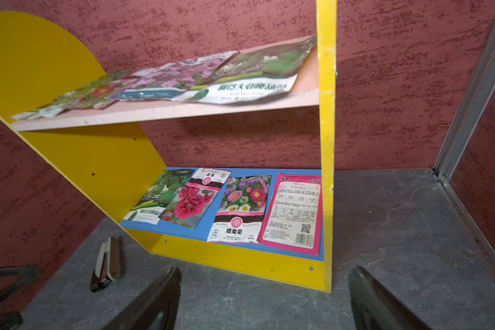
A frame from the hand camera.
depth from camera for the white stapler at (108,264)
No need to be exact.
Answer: 54 centimeters.
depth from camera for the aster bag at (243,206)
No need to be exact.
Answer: 43 centimeters.
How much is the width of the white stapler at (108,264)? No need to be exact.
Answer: 8 centimeters.
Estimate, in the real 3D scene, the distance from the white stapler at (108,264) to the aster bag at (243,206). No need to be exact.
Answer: 43 centimeters.
